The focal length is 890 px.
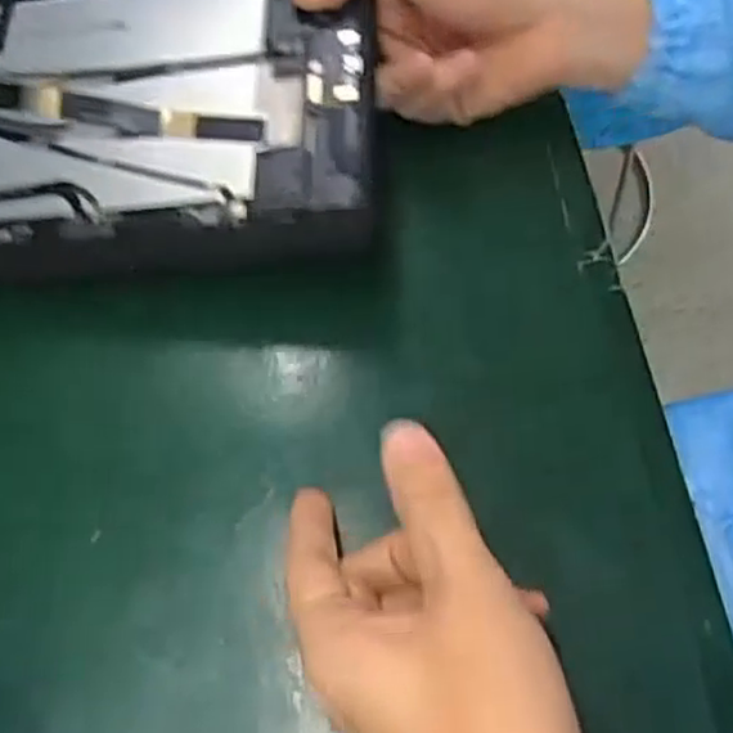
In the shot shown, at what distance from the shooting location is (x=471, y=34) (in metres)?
0.408

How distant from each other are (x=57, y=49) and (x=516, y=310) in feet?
0.820

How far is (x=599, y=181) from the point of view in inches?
46.44

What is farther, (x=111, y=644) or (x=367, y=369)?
(x=367, y=369)

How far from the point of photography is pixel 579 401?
373 mm

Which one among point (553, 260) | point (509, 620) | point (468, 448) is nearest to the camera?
point (509, 620)

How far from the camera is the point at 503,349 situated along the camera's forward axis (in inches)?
15.12

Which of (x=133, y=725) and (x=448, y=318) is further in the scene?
(x=448, y=318)

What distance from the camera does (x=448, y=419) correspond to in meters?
0.369

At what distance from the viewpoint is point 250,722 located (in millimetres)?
322

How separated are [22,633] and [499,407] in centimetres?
20.6

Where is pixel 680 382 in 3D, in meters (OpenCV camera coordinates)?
(0.464, 0.023, 1.283)

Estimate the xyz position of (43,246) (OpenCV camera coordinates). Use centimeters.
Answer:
(-13.8, -5.2, 38.5)

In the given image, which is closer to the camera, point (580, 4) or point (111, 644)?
point (111, 644)

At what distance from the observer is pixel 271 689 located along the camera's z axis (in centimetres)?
32.6

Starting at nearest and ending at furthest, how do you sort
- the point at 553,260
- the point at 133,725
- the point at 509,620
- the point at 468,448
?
the point at 509,620, the point at 133,725, the point at 468,448, the point at 553,260

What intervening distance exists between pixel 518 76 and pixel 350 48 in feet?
0.273

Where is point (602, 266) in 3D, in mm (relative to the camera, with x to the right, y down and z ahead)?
(109, -46, 403)

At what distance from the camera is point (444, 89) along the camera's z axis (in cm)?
40.1

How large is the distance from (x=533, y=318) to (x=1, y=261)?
0.233 m

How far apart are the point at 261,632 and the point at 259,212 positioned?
165mm

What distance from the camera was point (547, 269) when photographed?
40.8 centimetres

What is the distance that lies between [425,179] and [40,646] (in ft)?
0.869
